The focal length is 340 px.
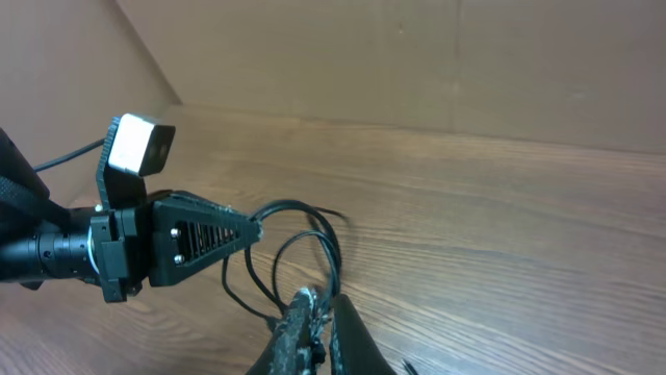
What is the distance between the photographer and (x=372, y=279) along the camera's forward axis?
1.787 feet

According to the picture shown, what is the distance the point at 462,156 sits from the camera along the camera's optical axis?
659mm

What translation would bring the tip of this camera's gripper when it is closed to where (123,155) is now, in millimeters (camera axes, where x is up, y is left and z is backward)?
(57, 149, -148)

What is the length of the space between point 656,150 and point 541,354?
410 millimetres

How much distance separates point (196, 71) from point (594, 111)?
0.902m

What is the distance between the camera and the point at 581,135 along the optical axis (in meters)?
0.595

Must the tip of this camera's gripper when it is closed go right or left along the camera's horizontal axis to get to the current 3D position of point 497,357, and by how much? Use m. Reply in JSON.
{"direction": "right", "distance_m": 0.218}

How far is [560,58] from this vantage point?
1.700 feet

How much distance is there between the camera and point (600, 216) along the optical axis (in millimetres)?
516

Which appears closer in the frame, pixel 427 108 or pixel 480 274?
pixel 480 274

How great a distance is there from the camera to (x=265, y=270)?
23.89 inches

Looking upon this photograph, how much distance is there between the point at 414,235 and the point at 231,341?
13.56 inches

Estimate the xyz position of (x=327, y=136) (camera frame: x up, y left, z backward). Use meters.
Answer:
(0.115, 0.006, -0.797)

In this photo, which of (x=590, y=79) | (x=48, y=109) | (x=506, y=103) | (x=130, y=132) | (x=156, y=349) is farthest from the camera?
(x=48, y=109)

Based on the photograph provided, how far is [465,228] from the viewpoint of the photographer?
1.837 ft

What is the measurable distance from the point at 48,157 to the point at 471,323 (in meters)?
0.997

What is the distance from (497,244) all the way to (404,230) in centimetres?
14.8

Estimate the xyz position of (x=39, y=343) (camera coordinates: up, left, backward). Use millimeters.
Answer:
(-295, 545, -629)

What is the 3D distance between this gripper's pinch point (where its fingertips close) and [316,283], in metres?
0.486

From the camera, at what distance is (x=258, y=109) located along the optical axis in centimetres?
93.0

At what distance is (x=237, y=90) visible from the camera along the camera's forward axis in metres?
0.901

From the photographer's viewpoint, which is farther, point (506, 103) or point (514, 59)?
point (506, 103)

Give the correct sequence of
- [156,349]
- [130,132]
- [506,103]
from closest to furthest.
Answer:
1. [130,132]
2. [156,349]
3. [506,103]

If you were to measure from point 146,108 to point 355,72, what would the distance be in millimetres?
697

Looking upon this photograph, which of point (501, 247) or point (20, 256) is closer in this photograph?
point (20, 256)

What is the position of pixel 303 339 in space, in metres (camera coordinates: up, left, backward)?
(-0.030, 0.005, -0.067)

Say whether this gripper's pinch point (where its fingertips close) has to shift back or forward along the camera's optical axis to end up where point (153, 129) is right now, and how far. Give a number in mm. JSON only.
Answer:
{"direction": "forward", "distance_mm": 152}
